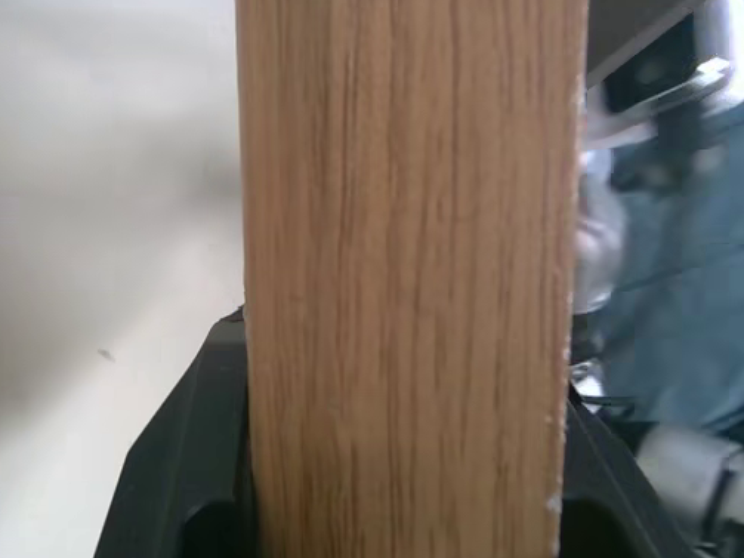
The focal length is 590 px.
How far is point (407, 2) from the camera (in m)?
0.06
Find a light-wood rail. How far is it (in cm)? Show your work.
Pixel: (406, 283)
Edges: (246, 267), (571, 267)
Size in pixels = 571 - 246 = 325 px
Real size ≈ 3.4 cm
Depth = focal length * real size / size in pixels = 590 * 3.4 / 325 = 6.2 cm
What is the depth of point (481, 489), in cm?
5.8
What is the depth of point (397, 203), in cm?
5.8
